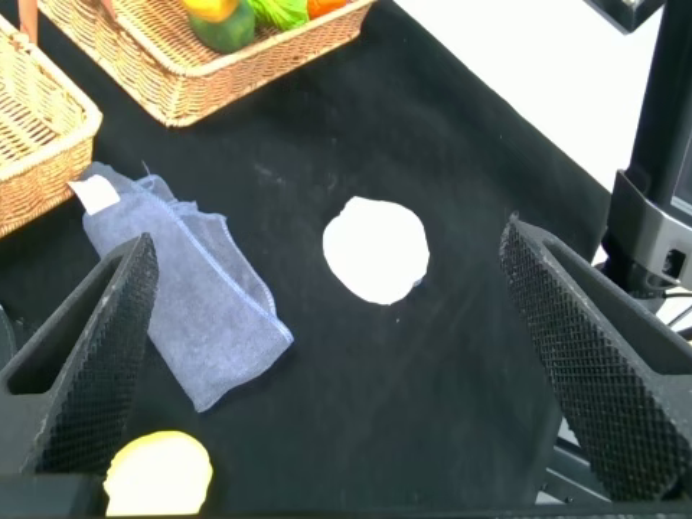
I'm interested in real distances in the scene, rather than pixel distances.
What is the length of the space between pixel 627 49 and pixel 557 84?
0.311 ft

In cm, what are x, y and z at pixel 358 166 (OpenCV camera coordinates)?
(1.2, -10.7, 53.9)

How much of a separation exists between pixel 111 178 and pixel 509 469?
0.423m

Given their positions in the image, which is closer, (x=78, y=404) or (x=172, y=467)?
(x=78, y=404)

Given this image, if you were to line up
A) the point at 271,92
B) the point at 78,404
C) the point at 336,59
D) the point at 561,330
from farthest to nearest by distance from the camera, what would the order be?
the point at 336,59, the point at 271,92, the point at 561,330, the point at 78,404

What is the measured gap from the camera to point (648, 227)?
1.573 feet

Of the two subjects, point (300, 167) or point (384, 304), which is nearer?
point (384, 304)

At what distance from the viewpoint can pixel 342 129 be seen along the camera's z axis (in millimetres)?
563

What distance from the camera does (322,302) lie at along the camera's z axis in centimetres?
41.9

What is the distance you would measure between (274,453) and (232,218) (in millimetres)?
204

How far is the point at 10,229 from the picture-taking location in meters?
0.314

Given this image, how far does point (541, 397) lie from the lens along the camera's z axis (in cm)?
49.2

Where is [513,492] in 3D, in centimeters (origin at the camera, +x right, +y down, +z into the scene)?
(14.2, 20.0, 41.8)

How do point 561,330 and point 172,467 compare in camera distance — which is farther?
point 172,467

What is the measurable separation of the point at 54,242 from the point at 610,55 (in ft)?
2.534

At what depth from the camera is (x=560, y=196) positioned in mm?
711

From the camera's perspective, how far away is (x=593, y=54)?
727mm

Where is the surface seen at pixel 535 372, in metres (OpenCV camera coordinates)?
(0.193, 0.117, 0.505)

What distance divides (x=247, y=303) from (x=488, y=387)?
25.5cm

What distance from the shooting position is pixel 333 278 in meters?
0.439

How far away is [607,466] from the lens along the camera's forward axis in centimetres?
9.0

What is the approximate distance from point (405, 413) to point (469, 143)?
415 mm

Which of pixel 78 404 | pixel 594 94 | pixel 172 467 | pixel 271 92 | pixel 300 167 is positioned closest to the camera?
pixel 78 404
